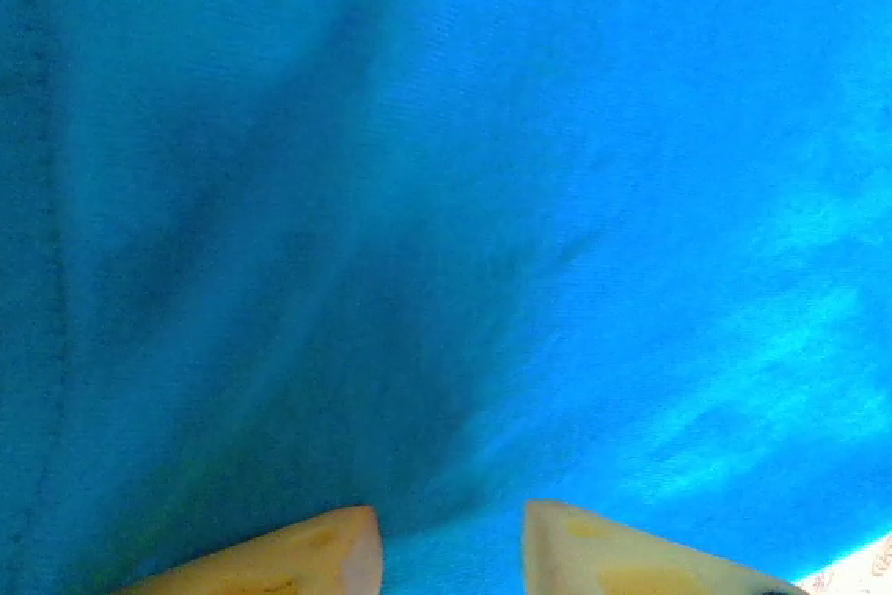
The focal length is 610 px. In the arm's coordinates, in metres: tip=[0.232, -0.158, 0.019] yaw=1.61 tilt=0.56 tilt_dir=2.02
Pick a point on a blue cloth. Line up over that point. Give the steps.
Blue cloth: pixel (438, 229)
Where the gripper would land: (433, 519)
Offset right in the picture: about 0.002 m
Offset up in the picture: about 0.047 m
Picture right, in the arm's axes = (cos(yaw), sin(yaw)) = (cos(1.61), sin(1.61)) = (-0.039, 0.999)
Picture up, in the arm's axes = (-sin(yaw), cos(yaw)) = (-0.999, -0.039)
Move = offset right * picture right + offset up * picture up = 0.002 * (-0.039, 0.999) + 0.047 * (-0.999, -0.039) = (-0.047, 0.000) m
Target = tip + move = (0.232, -0.158) + (-0.047, 0.000) = (0.185, -0.158) m
Distance to move = sqrt((-0.047)^2 + 0.000^2) = 0.047 m
Already lined up (within 0.02 m)? 0.047 >= 0.02, so no
